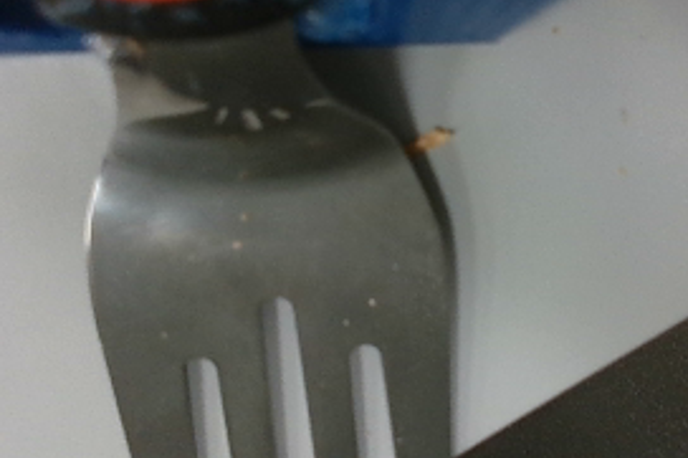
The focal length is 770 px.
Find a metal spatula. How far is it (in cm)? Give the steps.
Pixel: (228, 211)
Opposite edges: (92, 263), (446, 263)
Size in pixels = 446 − 92 = 354 px
Actual size ≈ 4.0 cm
Distance from the camera = focal length × actual size ÷ size in pixels = 770 × 4.0 ÷ 354 = 8.7 cm
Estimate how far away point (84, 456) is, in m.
0.104
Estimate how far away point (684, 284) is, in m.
0.099
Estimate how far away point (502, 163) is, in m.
0.091
